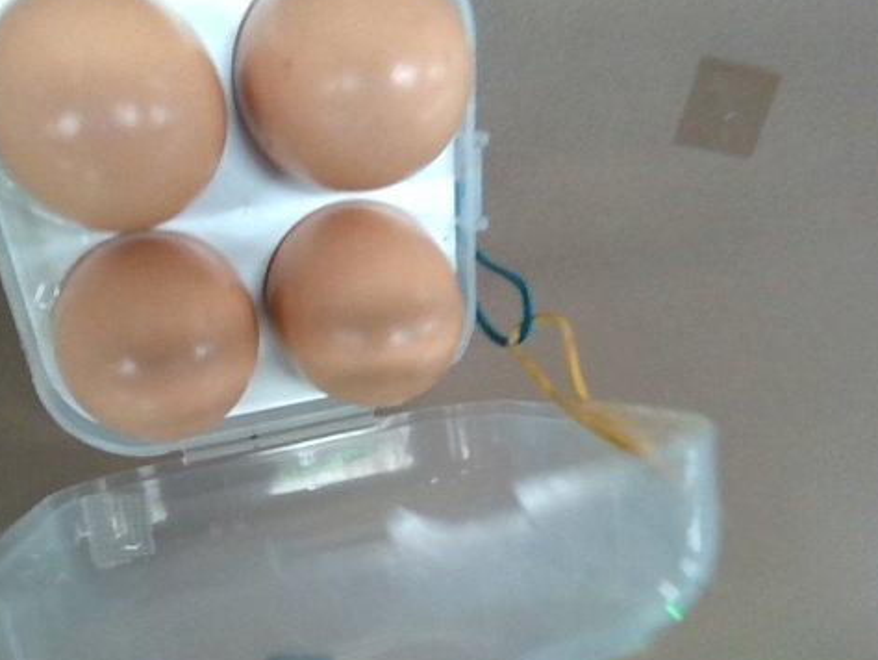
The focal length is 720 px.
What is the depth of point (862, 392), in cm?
28.0
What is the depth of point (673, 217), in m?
0.219
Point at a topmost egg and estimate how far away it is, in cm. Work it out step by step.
Position in the image: (352, 63)
Edges: (236, 82), (471, 82)
Size in the image = 471 − 236 = 235 px
Real size ≈ 4.3 cm
Distance from the camera = focal length × real size ÷ size in the image = 720 × 4.3 ÷ 235 = 13.2 cm
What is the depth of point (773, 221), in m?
0.230
